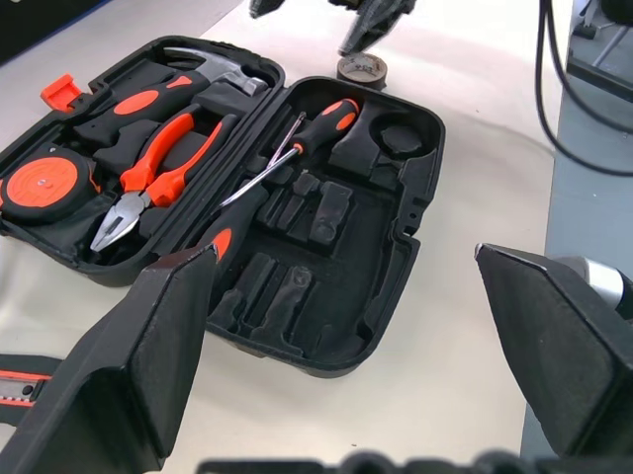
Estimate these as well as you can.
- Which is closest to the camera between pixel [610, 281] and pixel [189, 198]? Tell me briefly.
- I'd say pixel [189, 198].
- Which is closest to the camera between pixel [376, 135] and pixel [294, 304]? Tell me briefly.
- I'd say pixel [294, 304].
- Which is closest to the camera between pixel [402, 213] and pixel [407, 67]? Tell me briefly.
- I'd say pixel [402, 213].
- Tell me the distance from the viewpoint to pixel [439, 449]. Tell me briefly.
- Somewhere near 8.5 inches.
